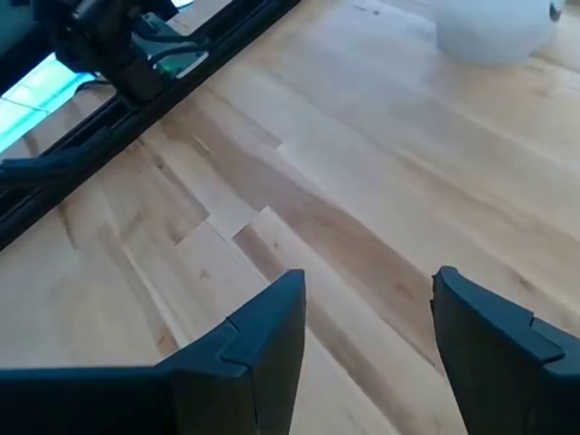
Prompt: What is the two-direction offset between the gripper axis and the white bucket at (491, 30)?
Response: 12.3 centimetres right, 8.9 centimetres up

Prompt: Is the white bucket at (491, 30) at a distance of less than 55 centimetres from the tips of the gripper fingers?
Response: yes

